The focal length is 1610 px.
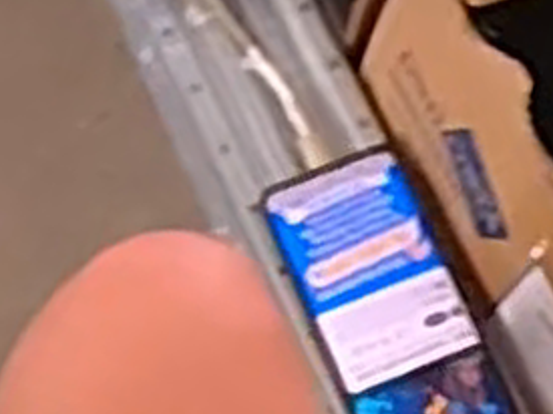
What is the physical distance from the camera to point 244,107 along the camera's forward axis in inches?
32.68

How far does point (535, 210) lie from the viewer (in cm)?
72.5

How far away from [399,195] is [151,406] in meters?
0.367

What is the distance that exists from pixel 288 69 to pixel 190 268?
1.246 feet

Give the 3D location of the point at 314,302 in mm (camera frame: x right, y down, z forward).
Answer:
(19, 47, 786)

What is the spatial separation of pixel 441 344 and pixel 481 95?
4.91 inches

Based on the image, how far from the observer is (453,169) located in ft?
2.586

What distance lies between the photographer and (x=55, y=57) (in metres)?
0.996

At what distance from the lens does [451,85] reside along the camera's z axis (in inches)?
29.99

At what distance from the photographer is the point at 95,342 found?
459 millimetres

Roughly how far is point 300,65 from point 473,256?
13.7cm

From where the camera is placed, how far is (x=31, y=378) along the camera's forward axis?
457 millimetres

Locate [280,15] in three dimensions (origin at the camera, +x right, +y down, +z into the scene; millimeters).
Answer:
(2, -101, 847)

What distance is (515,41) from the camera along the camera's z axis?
2.615ft

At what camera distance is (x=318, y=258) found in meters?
0.793

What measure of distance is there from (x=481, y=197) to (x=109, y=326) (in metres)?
0.346

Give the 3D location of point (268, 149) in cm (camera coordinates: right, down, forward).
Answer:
(-0.4, -2.9, 82.2)
